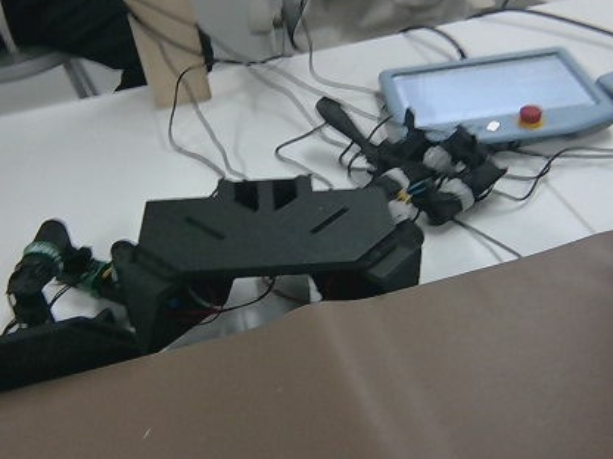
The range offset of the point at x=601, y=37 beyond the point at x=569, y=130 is 160 mm.
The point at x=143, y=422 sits 514 mm from the camera.
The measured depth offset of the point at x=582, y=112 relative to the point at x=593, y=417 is 330 mm.
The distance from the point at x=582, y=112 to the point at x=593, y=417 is 447 mm.
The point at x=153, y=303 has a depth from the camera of 573 mm.
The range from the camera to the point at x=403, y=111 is 850 mm.
